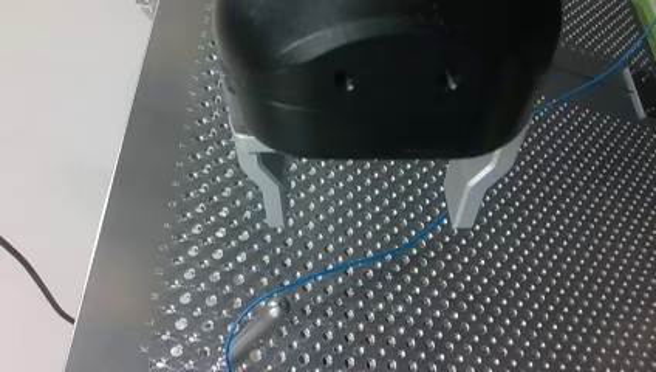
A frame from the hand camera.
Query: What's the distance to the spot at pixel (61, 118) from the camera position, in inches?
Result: It's about 16.2in away.
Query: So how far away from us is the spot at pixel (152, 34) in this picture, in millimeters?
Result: Approximately 474mm.
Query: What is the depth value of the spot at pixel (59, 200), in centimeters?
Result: Close to 38.0cm.
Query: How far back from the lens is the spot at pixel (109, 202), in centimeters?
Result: Approximately 38.7cm.
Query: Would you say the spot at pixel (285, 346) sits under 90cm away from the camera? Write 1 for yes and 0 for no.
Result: 1
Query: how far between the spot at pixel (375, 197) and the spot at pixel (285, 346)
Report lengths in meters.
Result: Looks like 0.176m.
